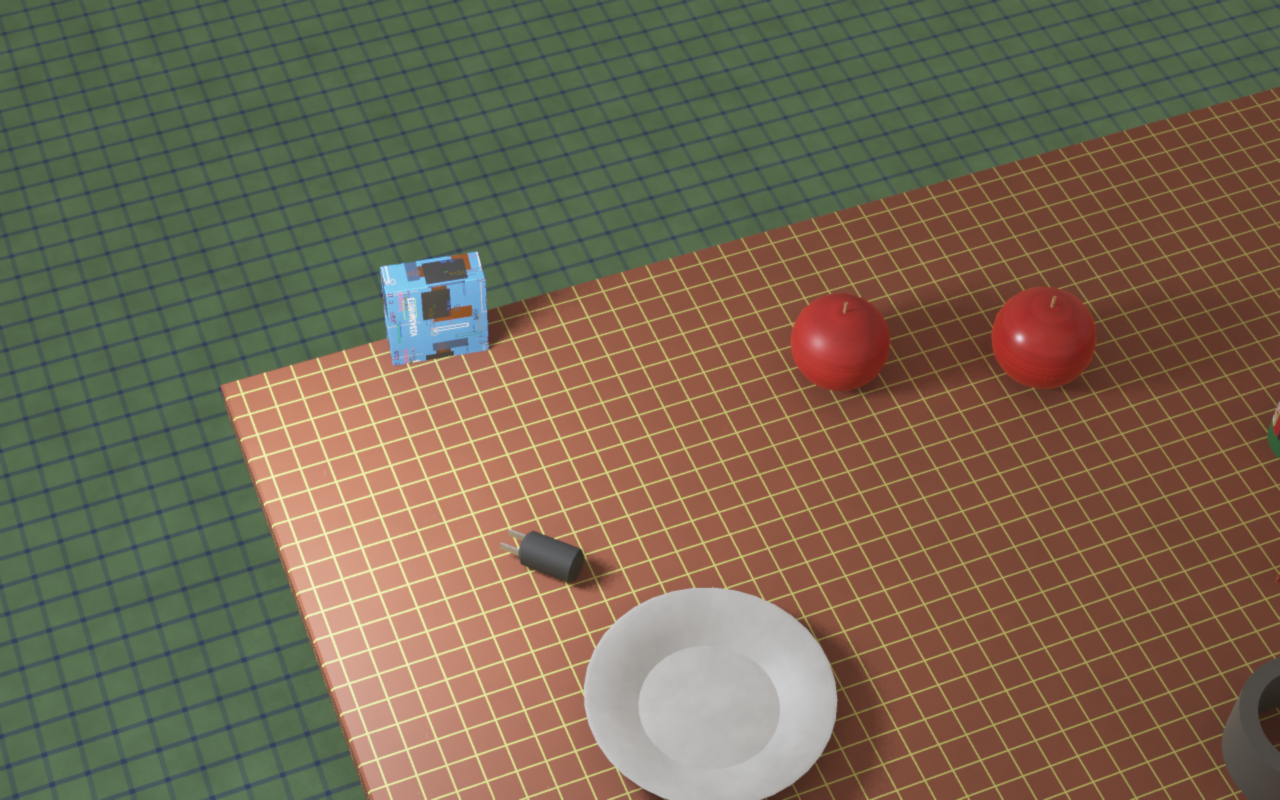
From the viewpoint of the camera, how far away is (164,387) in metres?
2.707

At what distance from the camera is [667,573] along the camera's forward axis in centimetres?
150.5

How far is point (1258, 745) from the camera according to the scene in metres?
1.376

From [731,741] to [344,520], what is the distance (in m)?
0.325

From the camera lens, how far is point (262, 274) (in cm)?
283.1

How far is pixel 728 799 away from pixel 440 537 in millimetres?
293

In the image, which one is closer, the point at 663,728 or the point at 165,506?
the point at 663,728

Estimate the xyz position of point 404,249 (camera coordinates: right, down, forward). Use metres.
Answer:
(-0.316, -0.202, 2.866)

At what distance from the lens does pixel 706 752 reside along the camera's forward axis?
141.2 centimetres

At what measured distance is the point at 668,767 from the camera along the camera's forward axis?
140.0 centimetres

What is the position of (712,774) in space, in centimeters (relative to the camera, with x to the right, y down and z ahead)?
(4.7, 24.5, 139.9)

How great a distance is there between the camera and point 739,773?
1.399 meters

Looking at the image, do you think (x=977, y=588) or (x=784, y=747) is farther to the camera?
(x=977, y=588)

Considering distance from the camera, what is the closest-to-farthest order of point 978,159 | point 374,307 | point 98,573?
1. point 98,573
2. point 374,307
3. point 978,159

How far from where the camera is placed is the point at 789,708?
4.697ft

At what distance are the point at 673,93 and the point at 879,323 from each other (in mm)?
1544

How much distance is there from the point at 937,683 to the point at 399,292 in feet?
1.559
